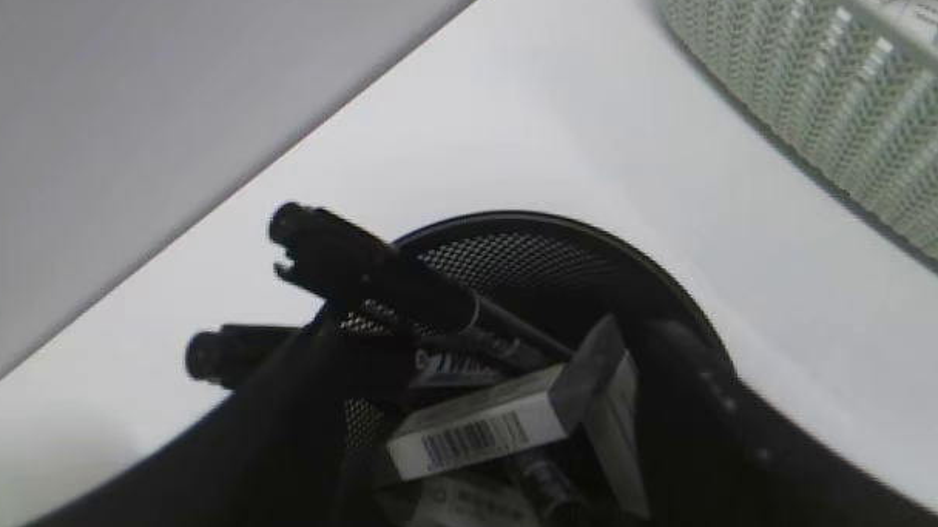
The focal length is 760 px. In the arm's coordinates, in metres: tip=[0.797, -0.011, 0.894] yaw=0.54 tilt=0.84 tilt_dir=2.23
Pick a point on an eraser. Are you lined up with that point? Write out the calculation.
Eraser: pixel (509, 416)
Where the gripper would land if lowered vertically: (500, 418)
Offset right in the image ≈ 0.002 m
Offset up in the image ≈ 0.000 m
Image right, in the arm's axes = (cos(yaw), sin(yaw)) = (cos(0.54), sin(0.54)) = (0.858, 0.514)
Image up, in the arm's axes = (-sin(yaw), cos(yaw)) = (-0.514, 0.858)
Move = offset right × image right + offset up × image up = 0.002 × (0.858, 0.514) + 0.000 × (-0.514, 0.858) = (0.002, 0.001) m
Goal = tip + move = (0.797, -0.011) + (0.002, 0.001) = (0.799, -0.010) m
Length of the move = √(0.002² + 0.001²) = 0.002 m
Lined up (within 0.02 m)? 0.002 < 0.02, so yes
